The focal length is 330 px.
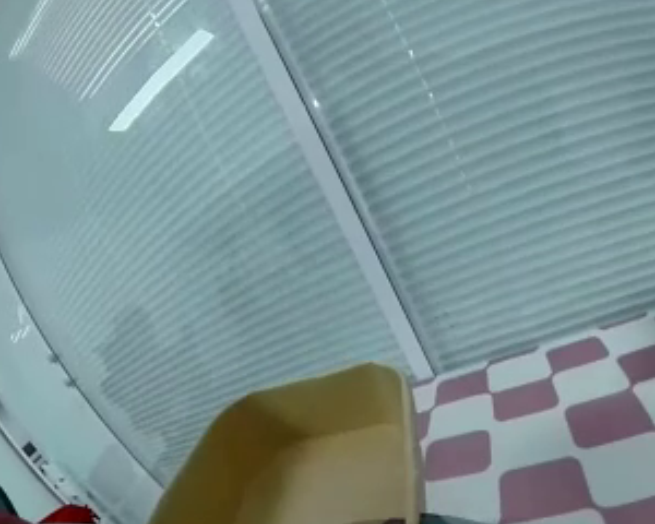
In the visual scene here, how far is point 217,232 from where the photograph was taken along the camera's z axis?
619 mm

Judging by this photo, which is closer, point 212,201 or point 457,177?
point 457,177

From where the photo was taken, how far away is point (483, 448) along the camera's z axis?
290 mm

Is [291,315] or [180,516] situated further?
[291,315]

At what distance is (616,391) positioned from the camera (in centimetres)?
24.6

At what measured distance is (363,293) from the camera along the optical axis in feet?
1.767

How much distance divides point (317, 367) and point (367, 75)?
491mm

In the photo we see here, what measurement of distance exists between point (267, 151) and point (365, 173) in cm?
16.2

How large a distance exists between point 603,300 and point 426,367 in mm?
305

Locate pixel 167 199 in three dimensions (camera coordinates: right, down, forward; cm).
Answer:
(-30.3, -12.4, 64.4)

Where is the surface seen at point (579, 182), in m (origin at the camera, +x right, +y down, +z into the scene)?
(0.329, -0.130, 0.374)

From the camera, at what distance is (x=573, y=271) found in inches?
15.70

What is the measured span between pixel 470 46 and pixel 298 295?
18.08 inches

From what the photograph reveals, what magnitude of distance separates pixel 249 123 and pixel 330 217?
7.88 inches

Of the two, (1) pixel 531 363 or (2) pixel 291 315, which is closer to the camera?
(1) pixel 531 363

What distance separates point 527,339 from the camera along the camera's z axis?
446 mm

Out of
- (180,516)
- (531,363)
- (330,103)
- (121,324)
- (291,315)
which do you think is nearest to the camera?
(180,516)

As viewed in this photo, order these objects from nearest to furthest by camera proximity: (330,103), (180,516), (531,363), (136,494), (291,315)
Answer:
1. (180,516)
2. (531,363)
3. (330,103)
4. (291,315)
5. (136,494)

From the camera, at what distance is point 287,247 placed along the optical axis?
0.573 m

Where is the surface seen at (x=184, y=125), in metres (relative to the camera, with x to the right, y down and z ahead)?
(-0.253, -0.242, 0.592)

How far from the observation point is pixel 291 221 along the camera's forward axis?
0.557 m

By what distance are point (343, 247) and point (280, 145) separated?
18.6 centimetres

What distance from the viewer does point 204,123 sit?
57.6cm
